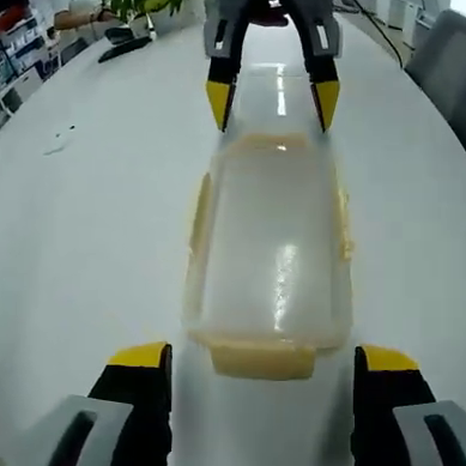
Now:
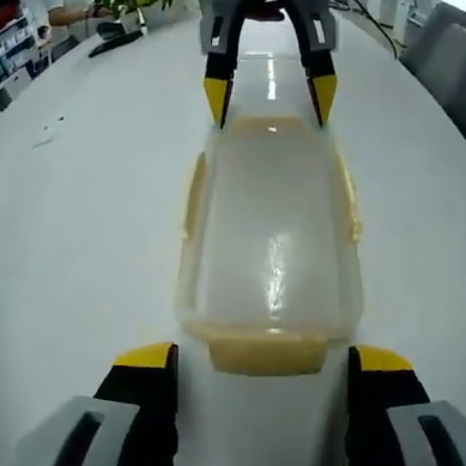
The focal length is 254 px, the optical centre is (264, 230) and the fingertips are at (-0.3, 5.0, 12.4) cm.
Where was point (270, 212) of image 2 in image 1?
[271, 228]
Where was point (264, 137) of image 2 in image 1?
[272, 154]
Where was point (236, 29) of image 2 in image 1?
[240, 33]
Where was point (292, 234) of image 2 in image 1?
[293, 247]
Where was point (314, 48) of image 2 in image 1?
[317, 53]
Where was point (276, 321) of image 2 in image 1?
[271, 331]
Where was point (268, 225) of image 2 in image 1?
[270, 240]
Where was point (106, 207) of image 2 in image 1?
[116, 217]
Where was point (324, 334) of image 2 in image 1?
[314, 344]
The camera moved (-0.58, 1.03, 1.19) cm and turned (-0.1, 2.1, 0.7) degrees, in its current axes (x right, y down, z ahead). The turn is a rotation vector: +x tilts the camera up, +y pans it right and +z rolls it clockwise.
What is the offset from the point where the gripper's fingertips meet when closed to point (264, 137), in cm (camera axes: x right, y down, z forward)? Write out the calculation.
Same point in image 1: (272, 154)
Lens distortion: too large to triangulate
Depth by eye ≈ 22.1 cm
Right of the camera ≈ -0.1 cm
Down from the camera ≈ -8.6 cm
Offset = (right, down, depth) - fingertips = (-0.1, -8.6, 22.1) - (-0.3, 5.0, 12.4) = (0.2, -13.6, 9.7) cm
Between the fingers? no
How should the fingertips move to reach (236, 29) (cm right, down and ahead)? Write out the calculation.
Same point in image 1: (240, 33)
Lens distortion: too large to triangulate
Depth by eye ≈ 15.3 cm
Right of the camera ≈ -2.2 cm
Down from the camera ≈ -16.0 cm
Offset = (right, down, depth) - fingertips = (-2.2, -16.0, 15.3) - (-0.3, 5.0, 12.4) = (-1.9, -21.0, 2.9) cm
Between the fingers? no
